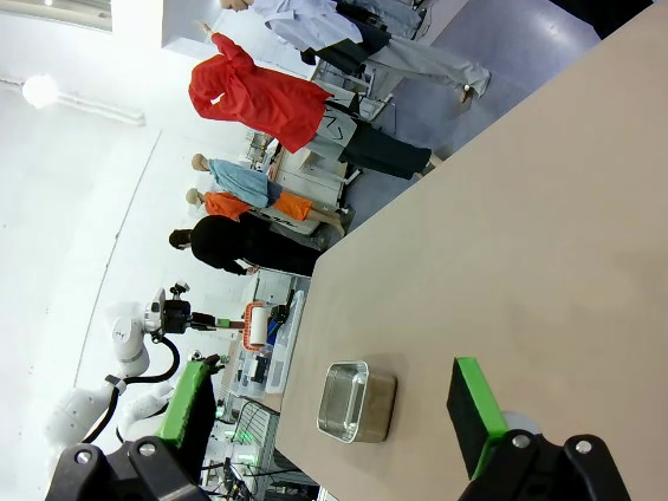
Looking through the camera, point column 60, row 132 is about 132 in away.
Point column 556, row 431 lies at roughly 13 in from the camera.
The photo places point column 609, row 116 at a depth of 14 in.
